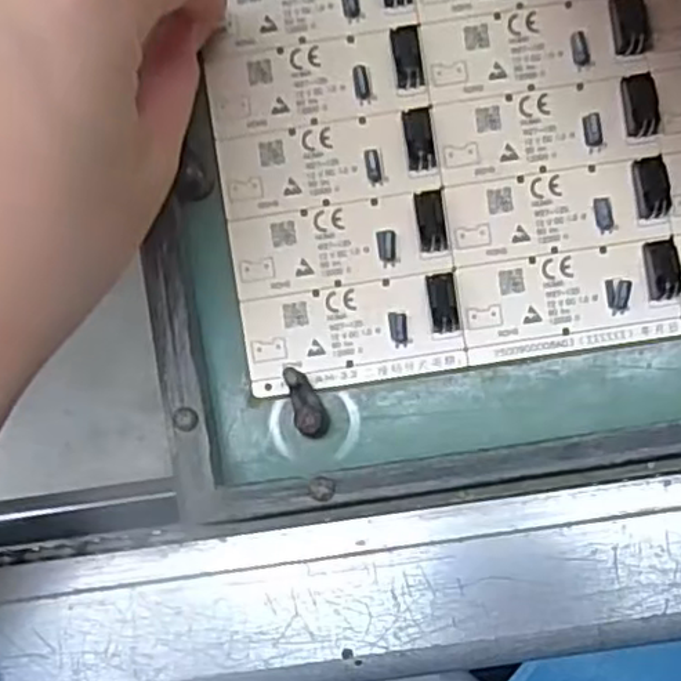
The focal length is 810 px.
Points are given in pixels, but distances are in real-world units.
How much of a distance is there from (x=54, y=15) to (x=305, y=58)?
0.096 metres

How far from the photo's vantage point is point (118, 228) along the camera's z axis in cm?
20.6

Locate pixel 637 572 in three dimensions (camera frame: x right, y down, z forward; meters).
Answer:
(0.085, 0.066, 0.214)

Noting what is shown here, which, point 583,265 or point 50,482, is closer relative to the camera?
point 583,265

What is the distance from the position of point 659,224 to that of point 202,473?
152mm

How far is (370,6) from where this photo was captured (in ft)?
0.860

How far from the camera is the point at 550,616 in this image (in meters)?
0.215

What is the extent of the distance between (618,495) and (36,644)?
0.575 ft

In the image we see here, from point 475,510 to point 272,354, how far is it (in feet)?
0.252

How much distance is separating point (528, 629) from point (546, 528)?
0.030m

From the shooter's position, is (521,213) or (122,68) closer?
(122,68)

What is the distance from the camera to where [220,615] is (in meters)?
0.227

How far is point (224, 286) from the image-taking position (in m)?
0.256

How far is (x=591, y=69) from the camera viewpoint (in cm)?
25.2

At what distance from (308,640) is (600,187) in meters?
0.158

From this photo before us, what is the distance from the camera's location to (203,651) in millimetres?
226

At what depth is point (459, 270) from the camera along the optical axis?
24.6 centimetres

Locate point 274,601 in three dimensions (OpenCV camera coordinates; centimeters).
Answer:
(-1.9, 7.5, 22.6)

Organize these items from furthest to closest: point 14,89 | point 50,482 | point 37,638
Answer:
point 50,482, point 37,638, point 14,89

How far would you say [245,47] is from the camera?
26.7 centimetres

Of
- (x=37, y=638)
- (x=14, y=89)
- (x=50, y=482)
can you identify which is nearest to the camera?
(x=14, y=89)

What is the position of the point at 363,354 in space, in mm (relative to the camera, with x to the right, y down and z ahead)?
(8, 6, 246)

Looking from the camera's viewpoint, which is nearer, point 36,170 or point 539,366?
point 36,170
